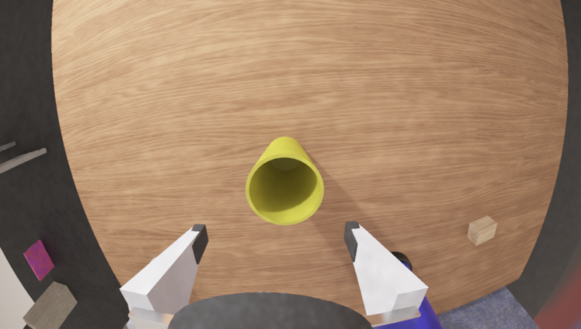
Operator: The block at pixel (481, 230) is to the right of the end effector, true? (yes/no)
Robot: yes
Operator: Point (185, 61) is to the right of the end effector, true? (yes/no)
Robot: no
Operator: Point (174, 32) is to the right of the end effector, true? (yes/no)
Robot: no
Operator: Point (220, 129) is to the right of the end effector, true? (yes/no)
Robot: no
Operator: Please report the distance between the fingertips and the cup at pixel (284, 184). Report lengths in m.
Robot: 0.128 meters
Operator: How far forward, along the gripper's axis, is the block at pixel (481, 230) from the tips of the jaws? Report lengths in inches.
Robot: 5.2 inches
